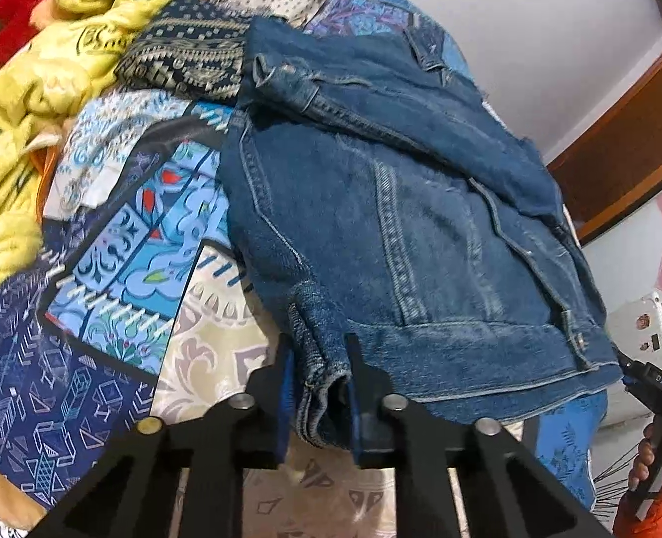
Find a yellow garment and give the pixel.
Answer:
(20, 135)

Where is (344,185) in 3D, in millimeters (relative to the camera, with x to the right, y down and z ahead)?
(9, -55, 199)

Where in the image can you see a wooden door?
(640, 120)

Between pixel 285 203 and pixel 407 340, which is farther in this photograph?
pixel 285 203

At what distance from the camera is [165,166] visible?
0.21m

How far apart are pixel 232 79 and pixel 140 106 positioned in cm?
10.5

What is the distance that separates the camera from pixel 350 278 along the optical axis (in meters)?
0.16

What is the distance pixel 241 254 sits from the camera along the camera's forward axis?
196 mm

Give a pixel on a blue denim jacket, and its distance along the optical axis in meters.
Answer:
(393,224), 0.187 meters

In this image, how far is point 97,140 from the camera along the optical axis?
20.3 centimetres

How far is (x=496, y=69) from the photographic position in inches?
52.32

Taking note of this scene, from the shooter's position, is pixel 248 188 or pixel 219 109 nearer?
pixel 248 188

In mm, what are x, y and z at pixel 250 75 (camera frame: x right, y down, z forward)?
(-73, -178, 234)

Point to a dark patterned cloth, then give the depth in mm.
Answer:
[189,55], 251 mm

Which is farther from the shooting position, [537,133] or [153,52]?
[537,133]

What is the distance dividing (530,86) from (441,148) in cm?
189.9

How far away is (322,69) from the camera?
0.895 feet

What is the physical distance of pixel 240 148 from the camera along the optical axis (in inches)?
8.53

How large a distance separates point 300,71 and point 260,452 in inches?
11.23

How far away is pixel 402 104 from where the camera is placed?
0.29m

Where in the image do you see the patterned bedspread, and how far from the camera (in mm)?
(119, 264), 169 mm

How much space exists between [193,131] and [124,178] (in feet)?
0.26
